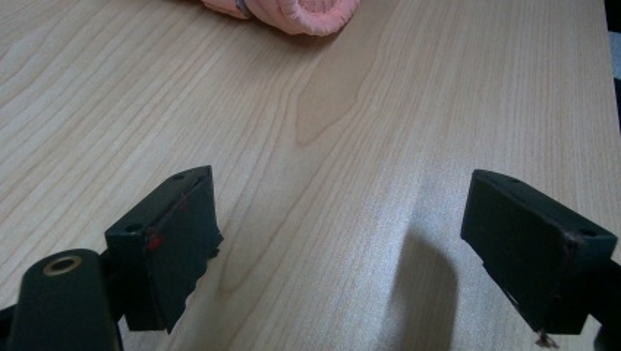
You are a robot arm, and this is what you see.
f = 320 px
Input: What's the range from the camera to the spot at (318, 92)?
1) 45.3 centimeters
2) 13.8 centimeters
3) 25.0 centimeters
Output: 2
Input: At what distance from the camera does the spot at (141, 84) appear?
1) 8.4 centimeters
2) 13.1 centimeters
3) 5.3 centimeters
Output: 2
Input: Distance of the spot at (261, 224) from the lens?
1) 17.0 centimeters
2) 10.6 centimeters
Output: 2
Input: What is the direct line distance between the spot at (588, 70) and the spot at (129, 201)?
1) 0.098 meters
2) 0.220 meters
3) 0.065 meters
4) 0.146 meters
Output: 2
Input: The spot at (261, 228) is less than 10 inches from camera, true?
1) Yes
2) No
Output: 1
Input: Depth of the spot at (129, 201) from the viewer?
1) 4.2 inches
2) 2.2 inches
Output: 1
